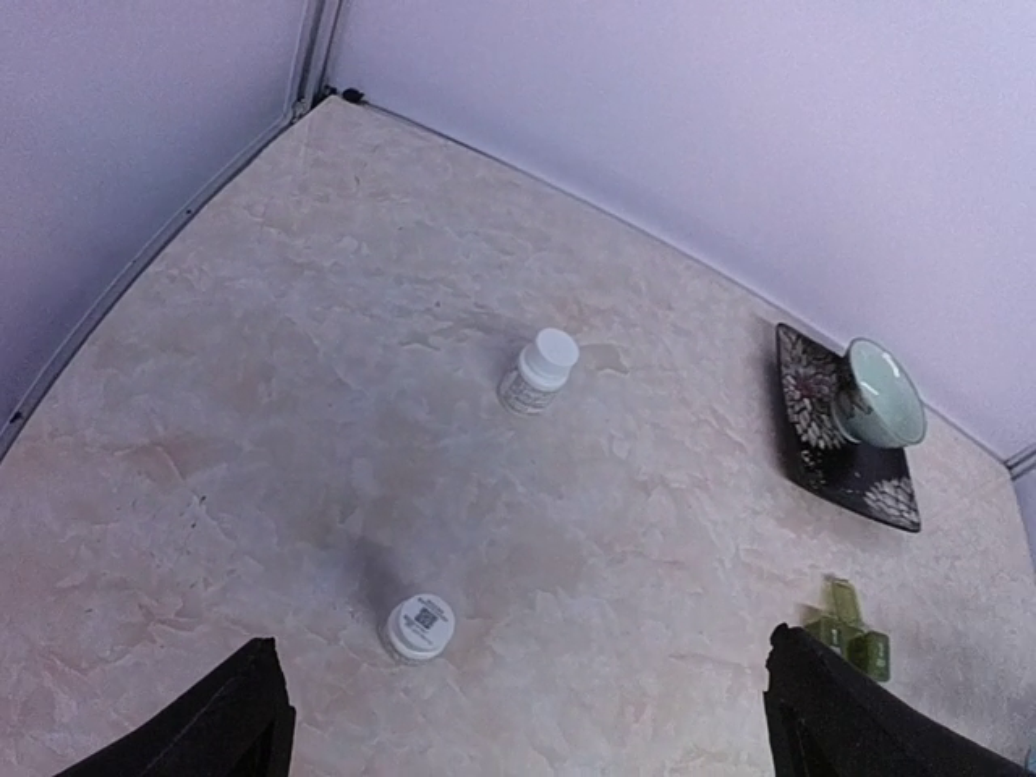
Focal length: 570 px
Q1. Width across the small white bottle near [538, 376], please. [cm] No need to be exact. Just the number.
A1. 3

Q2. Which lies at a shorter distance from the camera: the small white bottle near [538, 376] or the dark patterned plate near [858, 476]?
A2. small white bottle

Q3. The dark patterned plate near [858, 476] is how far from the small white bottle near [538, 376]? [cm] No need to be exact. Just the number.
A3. 36

